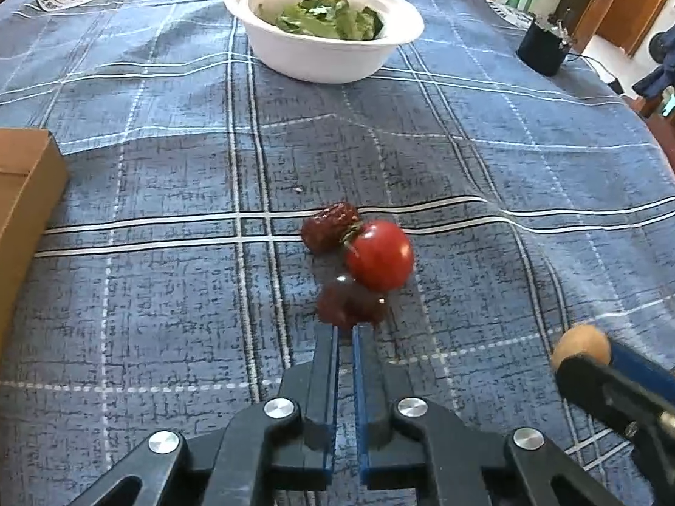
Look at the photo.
Question: What's the grasp width for the red tomato at pixel <380, 257>? Roughly is fine.
Answer: 3cm

Question: Find the depth of the red tomato at pixel <380, 257>. Roughly is fine.
Answer: 17cm

